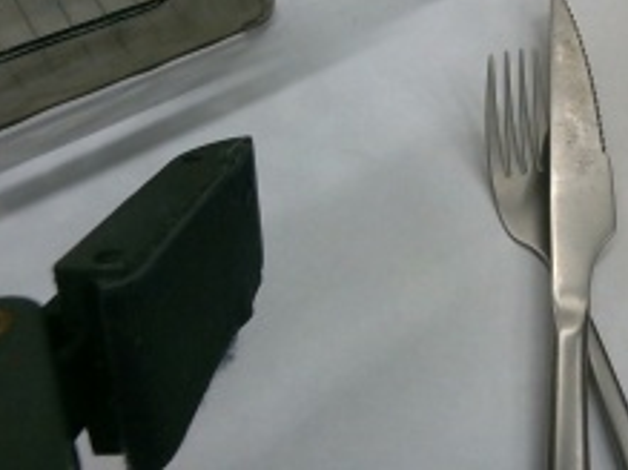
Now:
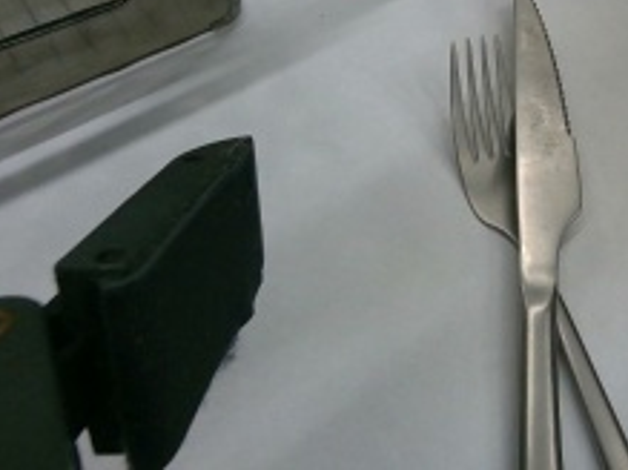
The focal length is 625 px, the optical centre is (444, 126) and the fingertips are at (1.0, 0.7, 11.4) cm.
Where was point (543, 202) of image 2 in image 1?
[576, 222]
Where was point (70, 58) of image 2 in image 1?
[101, 58]
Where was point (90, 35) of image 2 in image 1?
[122, 35]
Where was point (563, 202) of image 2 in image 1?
[596, 222]
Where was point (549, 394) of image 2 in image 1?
[578, 419]
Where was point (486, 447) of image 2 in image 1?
out of view
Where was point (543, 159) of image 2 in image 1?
[577, 177]
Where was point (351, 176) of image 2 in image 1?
[381, 186]
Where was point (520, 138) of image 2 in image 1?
[554, 156]
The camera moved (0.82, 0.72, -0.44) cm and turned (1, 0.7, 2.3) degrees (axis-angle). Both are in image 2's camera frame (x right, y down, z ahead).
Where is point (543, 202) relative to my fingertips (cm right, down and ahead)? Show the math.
In image 1: (576, 222)
Lens distortion: small
With the camera's turn undone = (576, 222) rotated by (-1, -0.7, -2.3) degrees = (572, 228)
Shift in x = 572 - 543 = 29 px
Pixels from centre = 572 - 444 = 128 px
Depth = (focal length × move right - pixels from centre × move ahead) / shift = (625 × 0.82 - 128 × (-0.44)) / 29 = (512.5 - (-56.32)) / 29 = 568.82 / 29 = 19.6 cm
Right of the camera = (x - centre x) × depth / focal length = (543 - 444) × 19.6 / 625 = 3.1 cm
Down from the camera = (y - centre y) × depth / focal length = (202 - 126) × 19.6 / 625 = 2.4 cm
Offset = (right, down, depth) - fingertips = (3.1, 2.4, 19.6) - (1.0, 0.7, 11.4) = (2.1, 1.7, 8.2) cm
If I closed now, would that point be between the fingertips? no
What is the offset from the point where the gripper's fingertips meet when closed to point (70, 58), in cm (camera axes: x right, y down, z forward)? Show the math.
In image 1: (101, 58)
Lens distortion: small
With the camera's turn undone = (101, 58) rotated by (-1, -0.7, -2.3) degrees = (89, 83)
Shift in y = 83 - 58 = 25 px
Pixels from centre = 83 - 126 = -43 px
Depth = (focal length × move down - pixels from centre × move ahead) / shift = (625 × 0.72 - (-43) × (-0.44)) / 25 = (450 - 18.92) / 25 = 431.08 / 25 = 17.2 cm
Right of the camera = (x - centre x) × depth / focal length = (70 - 444) × 17.2 / 625 = -10.3 cm
Down from the camera = (y - centre y) × depth / focal length = (58 - 126) × 17.2 / 625 = -1.9 cm
Offset = (right, down, depth) - fingertips = (-10.3, -1.9, 17.2) - (1.0, 0.7, 11.4) = (-11.3, -2.6, 5.8) cm
If I closed now, would that point be between the fingertips? no
